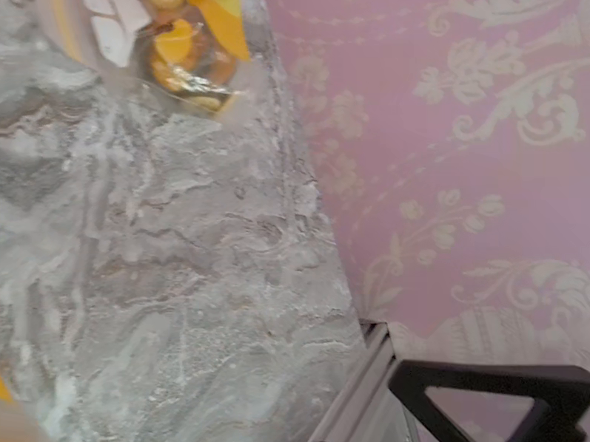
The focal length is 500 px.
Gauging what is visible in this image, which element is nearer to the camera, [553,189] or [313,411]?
[313,411]

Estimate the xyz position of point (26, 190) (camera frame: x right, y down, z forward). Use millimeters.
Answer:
(-151, -18, 256)

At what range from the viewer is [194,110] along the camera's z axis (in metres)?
0.40

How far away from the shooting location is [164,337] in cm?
32.9

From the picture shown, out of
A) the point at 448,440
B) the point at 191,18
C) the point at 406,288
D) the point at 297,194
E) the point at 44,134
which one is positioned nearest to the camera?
the point at 448,440

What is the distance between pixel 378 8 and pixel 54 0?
1.210 ft

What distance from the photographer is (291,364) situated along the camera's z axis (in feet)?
1.52

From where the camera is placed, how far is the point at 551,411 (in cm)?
23.9

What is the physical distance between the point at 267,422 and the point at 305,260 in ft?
0.54

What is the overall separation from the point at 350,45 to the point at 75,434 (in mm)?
486

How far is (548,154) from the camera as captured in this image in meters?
0.57

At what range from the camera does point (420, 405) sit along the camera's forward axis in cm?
23.9

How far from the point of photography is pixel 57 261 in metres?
0.27

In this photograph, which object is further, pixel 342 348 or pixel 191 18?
pixel 342 348

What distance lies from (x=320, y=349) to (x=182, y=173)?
235 mm

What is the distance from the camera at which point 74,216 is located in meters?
0.28

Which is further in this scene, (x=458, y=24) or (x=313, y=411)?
(x=458, y=24)

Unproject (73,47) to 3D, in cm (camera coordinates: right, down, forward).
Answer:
(-14.2, -10.5, 30.7)

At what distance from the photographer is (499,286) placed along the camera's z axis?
0.62 m

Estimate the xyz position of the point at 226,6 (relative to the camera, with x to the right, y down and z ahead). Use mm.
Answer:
(-55, -147, 385)

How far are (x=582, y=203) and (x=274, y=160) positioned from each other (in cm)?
29.4

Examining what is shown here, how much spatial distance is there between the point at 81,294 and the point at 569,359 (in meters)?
0.54

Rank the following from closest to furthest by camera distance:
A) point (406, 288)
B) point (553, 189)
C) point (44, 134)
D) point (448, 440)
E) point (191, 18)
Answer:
point (448, 440) < point (44, 134) < point (191, 18) < point (553, 189) < point (406, 288)
